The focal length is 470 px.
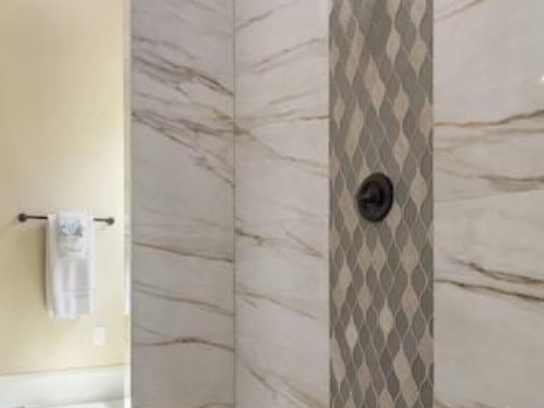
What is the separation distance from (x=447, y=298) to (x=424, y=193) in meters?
0.28

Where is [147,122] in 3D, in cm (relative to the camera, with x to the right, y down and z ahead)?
(-53, -34, 195)

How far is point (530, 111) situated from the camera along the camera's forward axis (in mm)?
1156

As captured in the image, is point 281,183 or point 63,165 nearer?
point 281,183

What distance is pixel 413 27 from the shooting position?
141 centimetres

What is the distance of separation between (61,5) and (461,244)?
9.46ft

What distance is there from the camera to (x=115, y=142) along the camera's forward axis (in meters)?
3.11

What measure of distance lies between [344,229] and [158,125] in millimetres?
913

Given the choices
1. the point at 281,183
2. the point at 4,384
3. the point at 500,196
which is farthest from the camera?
the point at 4,384

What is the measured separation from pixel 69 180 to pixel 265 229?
5.38 ft

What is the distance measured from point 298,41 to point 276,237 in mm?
735

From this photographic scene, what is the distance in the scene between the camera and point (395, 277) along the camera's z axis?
1.41 m

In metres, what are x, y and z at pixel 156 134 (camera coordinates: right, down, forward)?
(-0.49, -0.29, 1.97)

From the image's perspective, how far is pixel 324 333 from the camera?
162cm

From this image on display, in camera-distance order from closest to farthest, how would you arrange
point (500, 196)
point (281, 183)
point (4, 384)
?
point (500, 196)
point (281, 183)
point (4, 384)

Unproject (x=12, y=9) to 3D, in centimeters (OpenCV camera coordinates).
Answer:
(-163, -121, 282)

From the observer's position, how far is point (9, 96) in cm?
276

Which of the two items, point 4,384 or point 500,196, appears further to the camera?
point 4,384

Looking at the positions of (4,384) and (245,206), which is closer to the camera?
(245,206)

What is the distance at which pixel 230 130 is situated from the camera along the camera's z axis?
2.14m

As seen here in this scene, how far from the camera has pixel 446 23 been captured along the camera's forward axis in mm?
1323

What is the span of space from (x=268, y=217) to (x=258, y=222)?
0.07 meters

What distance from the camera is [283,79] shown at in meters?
1.89
